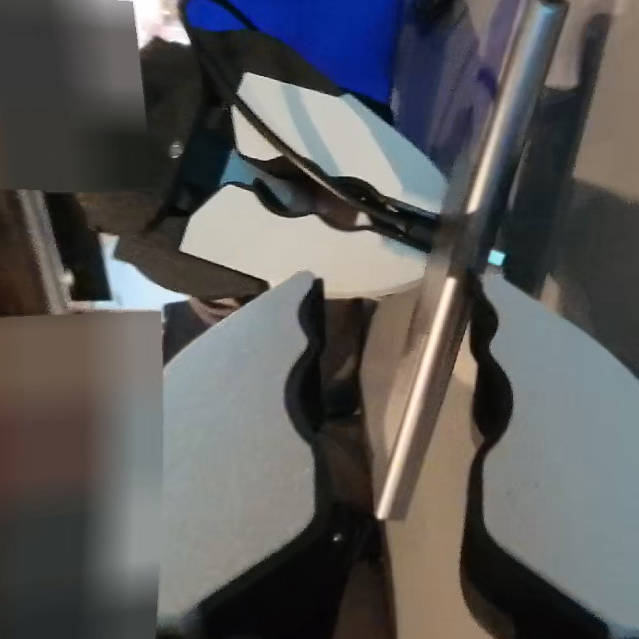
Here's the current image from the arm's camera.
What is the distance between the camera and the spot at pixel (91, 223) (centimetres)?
Somewhere near 23.9 centimetres.
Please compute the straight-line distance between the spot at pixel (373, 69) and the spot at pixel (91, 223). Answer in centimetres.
I get 17.1 centimetres.
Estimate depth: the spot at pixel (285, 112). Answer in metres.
Close to 0.198 metres.
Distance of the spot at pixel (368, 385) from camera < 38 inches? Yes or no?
Yes.
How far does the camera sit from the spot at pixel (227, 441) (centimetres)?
8.6 centimetres.
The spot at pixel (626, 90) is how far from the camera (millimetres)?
115 millimetres.
